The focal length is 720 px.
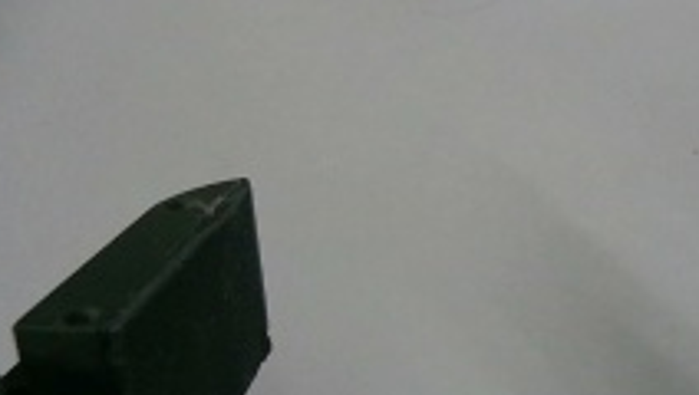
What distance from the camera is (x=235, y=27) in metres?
0.253

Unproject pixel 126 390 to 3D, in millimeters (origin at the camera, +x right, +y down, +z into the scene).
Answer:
(-20, 18, 72)

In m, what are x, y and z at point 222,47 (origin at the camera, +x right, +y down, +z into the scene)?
(-0.040, -0.049, 0.250)

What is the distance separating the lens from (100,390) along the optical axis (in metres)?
0.072

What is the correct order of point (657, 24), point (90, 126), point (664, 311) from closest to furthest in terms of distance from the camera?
point (664, 311) < point (657, 24) < point (90, 126)

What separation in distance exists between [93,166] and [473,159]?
12.2 cm

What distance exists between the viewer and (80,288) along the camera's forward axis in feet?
0.262

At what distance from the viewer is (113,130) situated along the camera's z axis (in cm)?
24.6

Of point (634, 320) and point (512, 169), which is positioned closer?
point (634, 320)

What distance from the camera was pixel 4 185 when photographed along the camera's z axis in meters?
0.250

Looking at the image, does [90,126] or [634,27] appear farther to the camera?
[90,126]

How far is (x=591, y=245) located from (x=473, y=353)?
37mm

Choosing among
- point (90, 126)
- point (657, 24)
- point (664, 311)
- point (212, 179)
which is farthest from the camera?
point (90, 126)

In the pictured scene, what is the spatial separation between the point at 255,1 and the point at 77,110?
0.069 m

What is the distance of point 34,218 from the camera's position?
0.237 metres

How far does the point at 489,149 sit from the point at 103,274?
0.123 metres

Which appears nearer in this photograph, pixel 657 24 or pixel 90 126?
pixel 657 24

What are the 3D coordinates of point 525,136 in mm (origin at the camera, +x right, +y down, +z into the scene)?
(46, -16, 184)

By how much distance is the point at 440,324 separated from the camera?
0.538 ft

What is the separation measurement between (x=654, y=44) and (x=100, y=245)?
165mm

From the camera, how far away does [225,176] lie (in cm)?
21.6

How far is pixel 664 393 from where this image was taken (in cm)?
13.5

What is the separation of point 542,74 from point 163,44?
0.134 m
